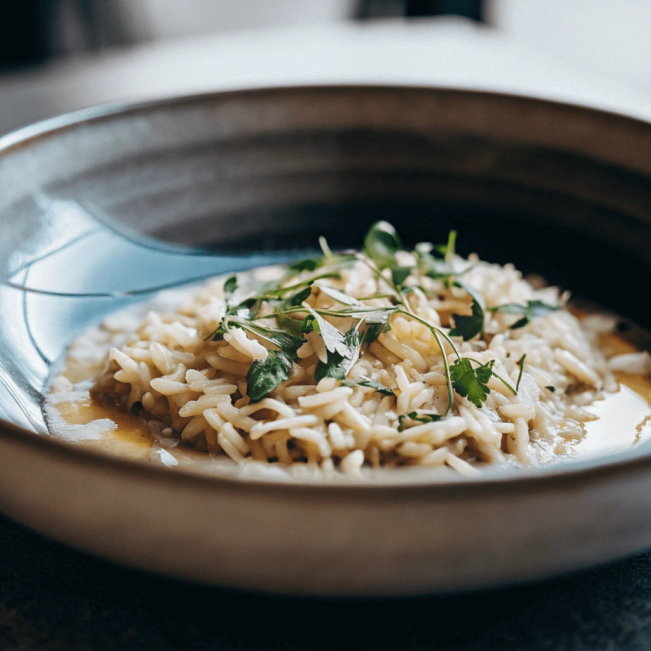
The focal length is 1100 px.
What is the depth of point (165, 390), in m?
0.227
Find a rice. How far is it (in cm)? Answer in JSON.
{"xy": [374, 380], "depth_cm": 22.4}
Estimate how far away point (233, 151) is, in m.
0.315
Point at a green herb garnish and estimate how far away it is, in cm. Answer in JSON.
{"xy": [524, 311], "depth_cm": 25.6}
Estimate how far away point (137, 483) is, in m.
0.166
